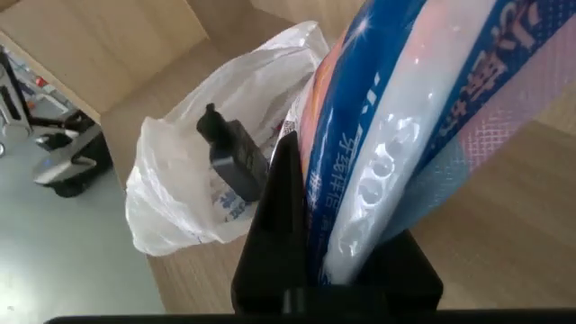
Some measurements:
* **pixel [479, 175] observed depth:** 34.2 centimetres.
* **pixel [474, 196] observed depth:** 33.0 centimetres.
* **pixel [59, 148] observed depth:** 172.2 centimetres.
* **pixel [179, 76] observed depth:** 68.3 centimetres.
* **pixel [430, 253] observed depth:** 30.9 centimetres.
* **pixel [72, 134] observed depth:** 171.6 centimetres.
